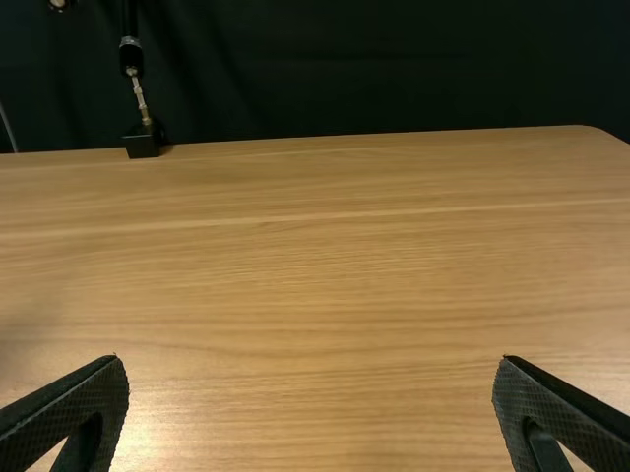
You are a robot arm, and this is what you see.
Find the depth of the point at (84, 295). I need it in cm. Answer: From the viewpoint of this photo, the point at (84, 295) is 33.2 cm away.
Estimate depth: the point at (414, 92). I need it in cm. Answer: In this image, the depth of the point at (414, 92) is roughly 66.0 cm.
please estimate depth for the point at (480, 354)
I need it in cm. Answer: In camera coordinates, the point at (480, 354) has a depth of 26.6 cm.
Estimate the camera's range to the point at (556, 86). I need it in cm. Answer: The point at (556, 86) is at a depth of 64.2 cm.
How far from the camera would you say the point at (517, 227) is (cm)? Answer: The point at (517, 227) lies at roughly 38.5 cm from the camera.
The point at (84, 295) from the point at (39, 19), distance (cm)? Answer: The real-world distance between the point at (84, 295) and the point at (39, 19) is approximately 54.2 cm.
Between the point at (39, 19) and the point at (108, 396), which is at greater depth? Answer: Out of the point at (39, 19) and the point at (108, 396), the one further from the camera is the point at (39, 19).
